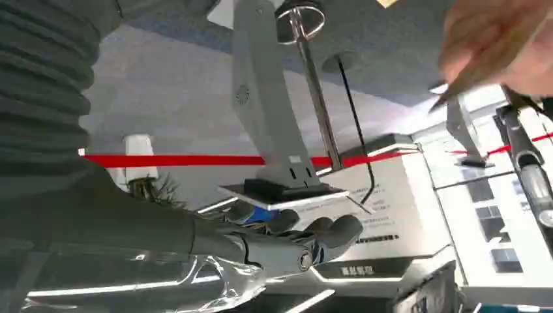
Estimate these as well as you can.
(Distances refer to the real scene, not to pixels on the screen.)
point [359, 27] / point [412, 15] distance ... 14 in.
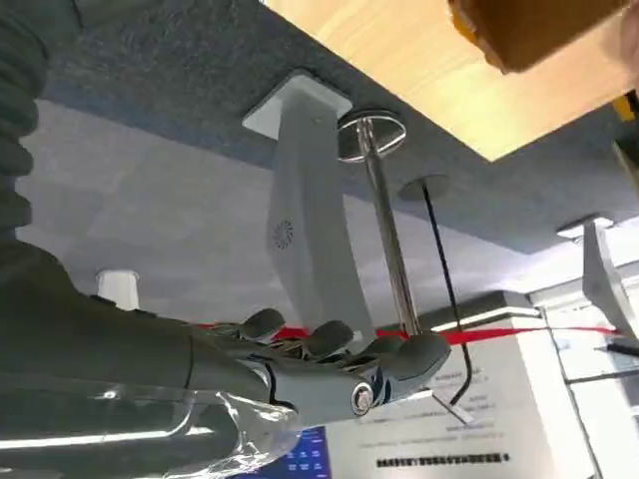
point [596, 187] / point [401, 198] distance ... 53 in.
